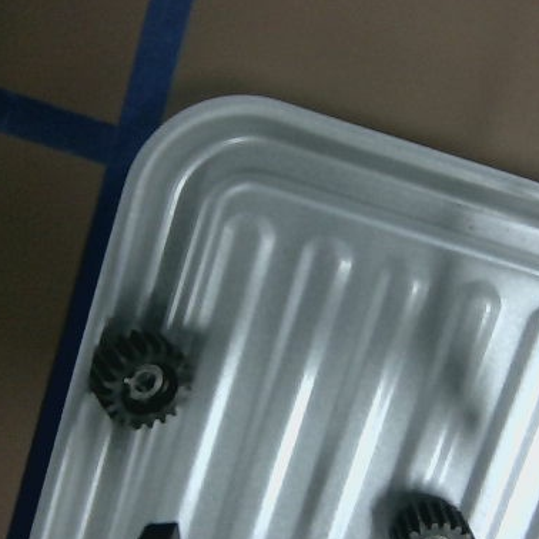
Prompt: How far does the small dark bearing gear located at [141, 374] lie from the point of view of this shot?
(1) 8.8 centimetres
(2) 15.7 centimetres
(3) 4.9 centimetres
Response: (2) 15.7 centimetres

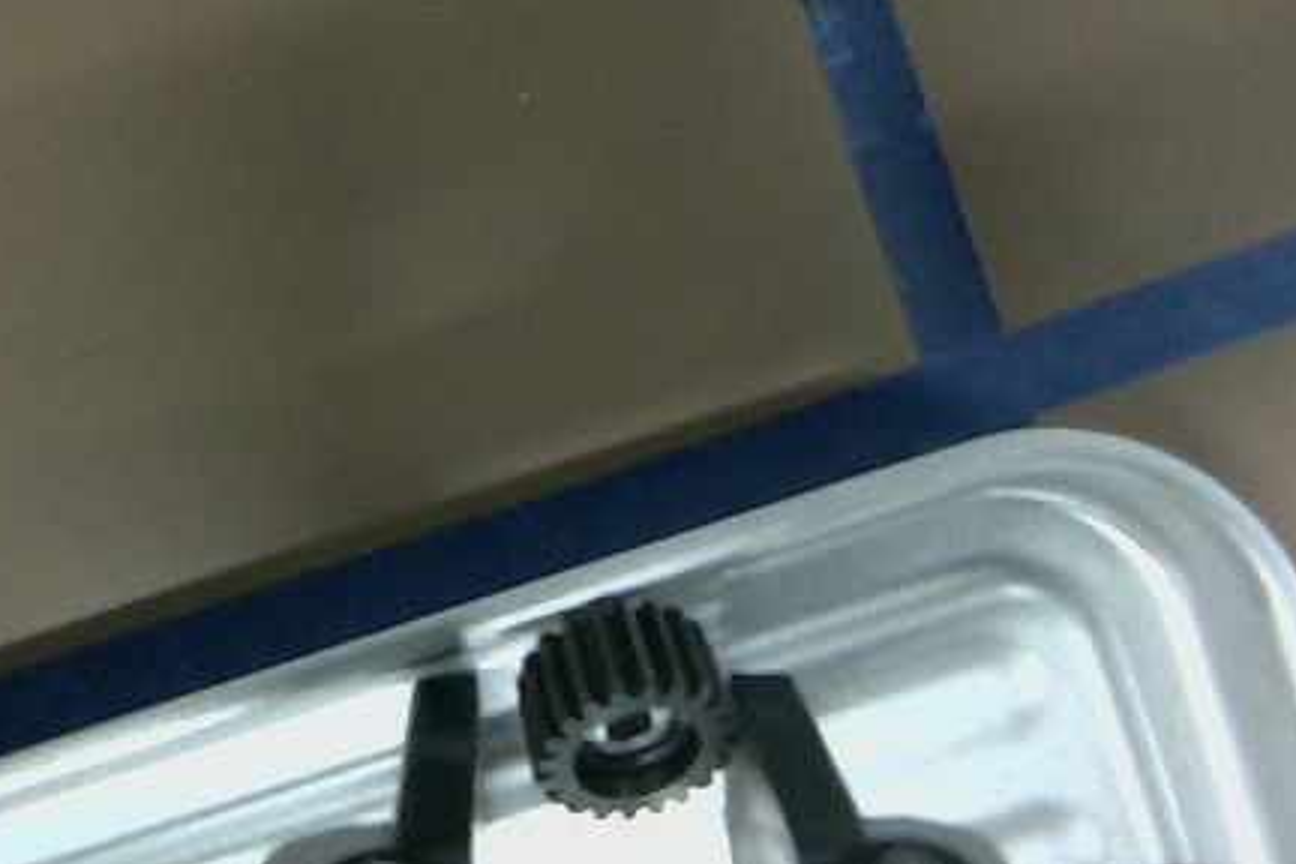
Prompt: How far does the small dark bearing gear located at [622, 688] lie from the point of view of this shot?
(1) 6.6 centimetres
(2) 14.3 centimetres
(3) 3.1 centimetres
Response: (2) 14.3 centimetres

